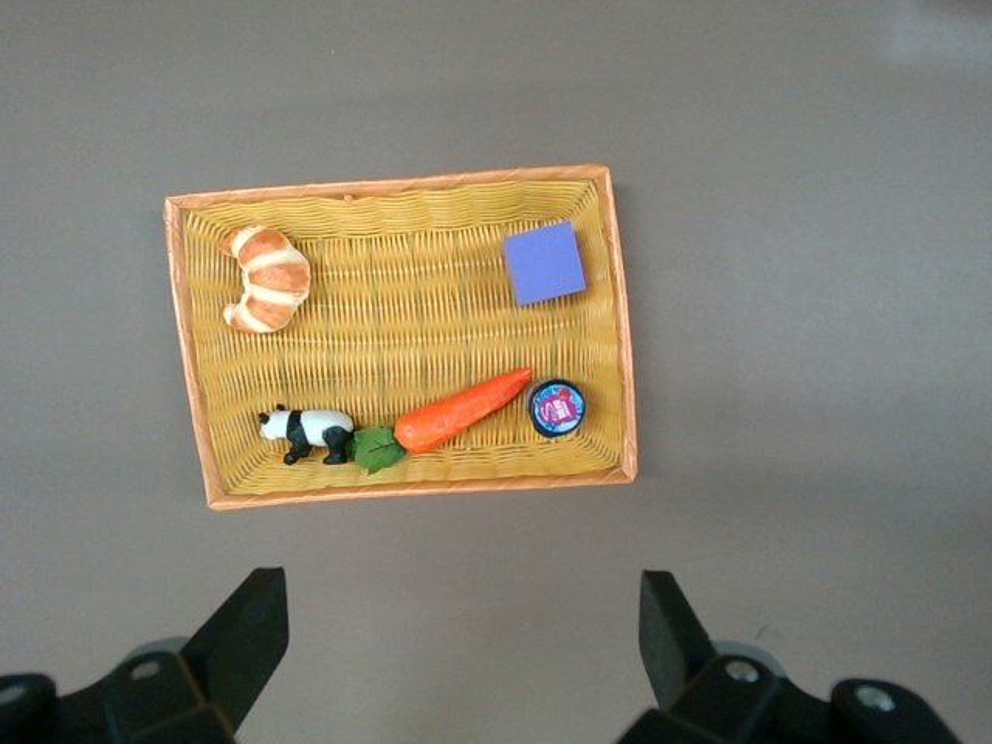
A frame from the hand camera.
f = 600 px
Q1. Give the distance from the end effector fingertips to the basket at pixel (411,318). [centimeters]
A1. ~44.7 cm

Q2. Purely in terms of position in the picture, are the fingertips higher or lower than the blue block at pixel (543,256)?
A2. lower

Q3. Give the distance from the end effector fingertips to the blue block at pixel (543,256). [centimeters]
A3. ~39.8 cm

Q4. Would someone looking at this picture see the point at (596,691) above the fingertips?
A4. no

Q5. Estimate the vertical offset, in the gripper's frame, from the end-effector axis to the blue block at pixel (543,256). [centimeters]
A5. up 13.6 cm

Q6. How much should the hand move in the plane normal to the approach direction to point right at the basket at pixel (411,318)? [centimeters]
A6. left 7.8 cm; up 8.3 cm

